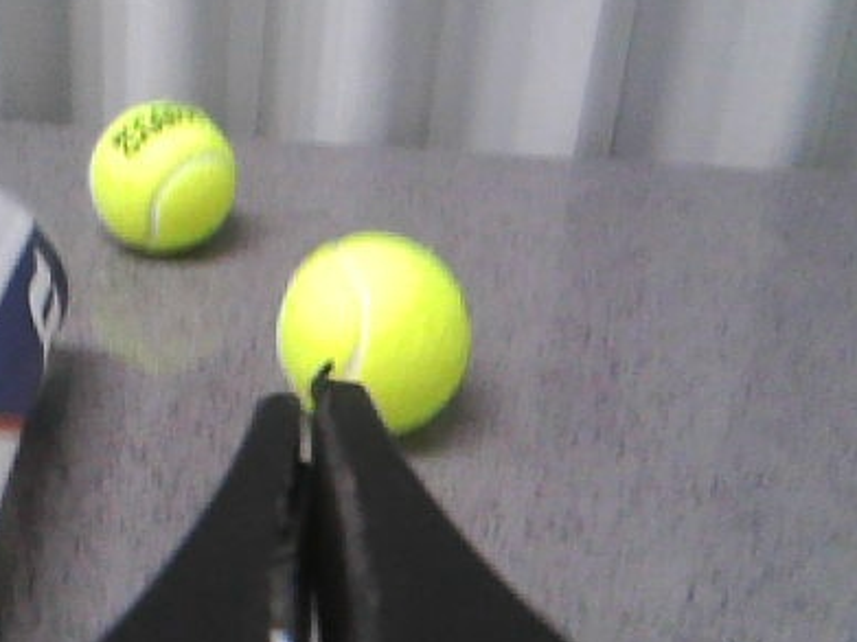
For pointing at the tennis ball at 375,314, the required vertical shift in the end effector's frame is down.
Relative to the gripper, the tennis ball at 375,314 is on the right.
